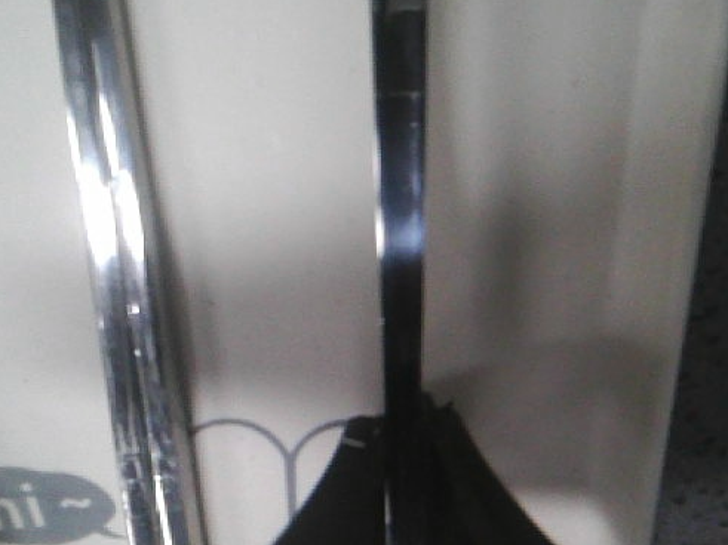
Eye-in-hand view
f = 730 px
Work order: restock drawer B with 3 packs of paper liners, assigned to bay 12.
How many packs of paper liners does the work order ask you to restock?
3 packs
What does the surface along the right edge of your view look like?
It is a dark surface with a speckled look.
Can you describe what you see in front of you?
I see a pale, off-white item with some grey printing on it, close up and slightly blurry. Shiny silver strips run down the left side, and a narrow, dark, glossy strip runs down the middle to a black shape at the bottom. A dark surface shows along the right edge.
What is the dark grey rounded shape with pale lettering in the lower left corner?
It looks like a printed speech bubble, partly cut off by the edge of the photo.
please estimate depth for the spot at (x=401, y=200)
~10.2 centimeters
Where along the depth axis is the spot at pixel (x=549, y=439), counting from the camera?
~12.9 centimeters
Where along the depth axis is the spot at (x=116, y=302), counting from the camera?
~12.7 centimeters
